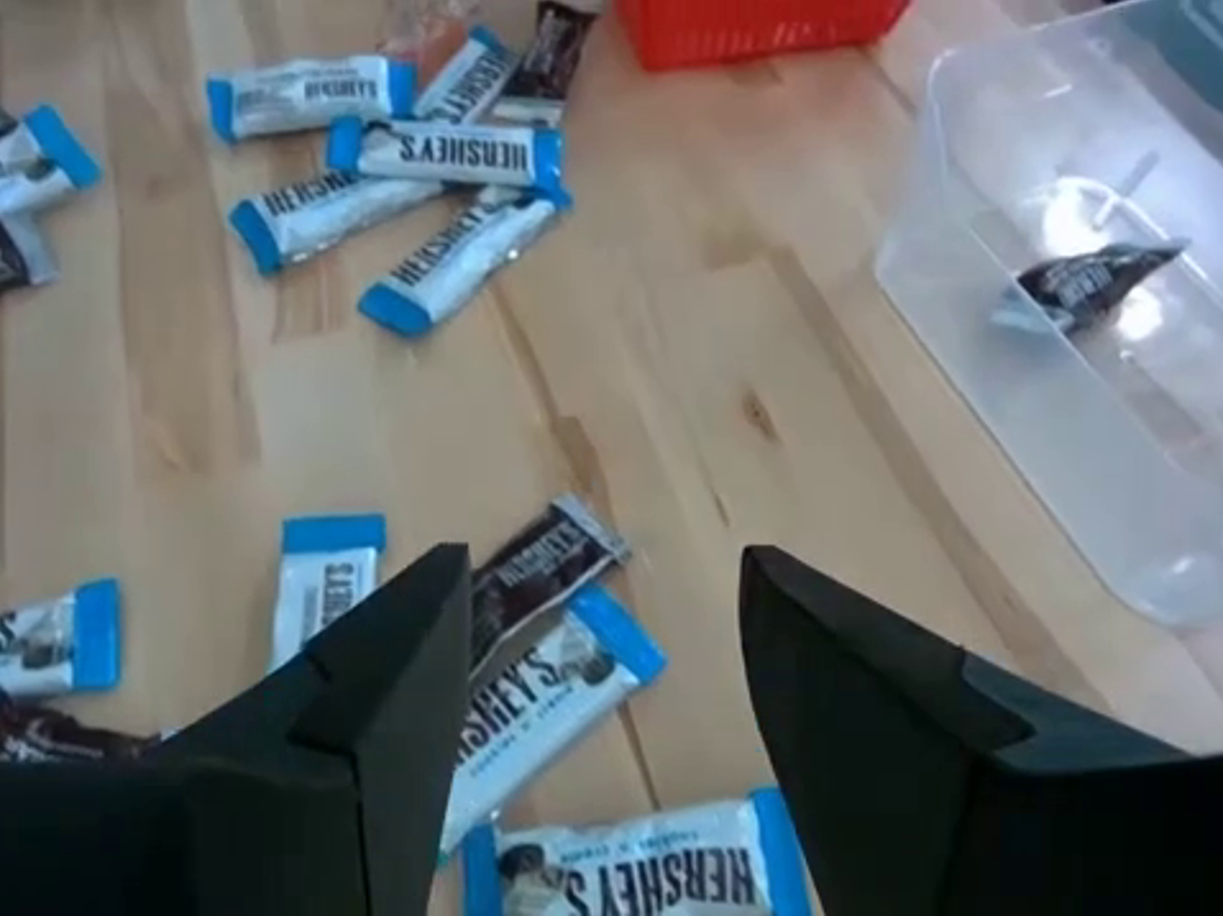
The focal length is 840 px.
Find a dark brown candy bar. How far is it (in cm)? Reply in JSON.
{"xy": [564, 548], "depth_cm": 26.3}
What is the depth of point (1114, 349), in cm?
31.2
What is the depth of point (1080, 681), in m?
0.252
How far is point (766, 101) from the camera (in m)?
0.381
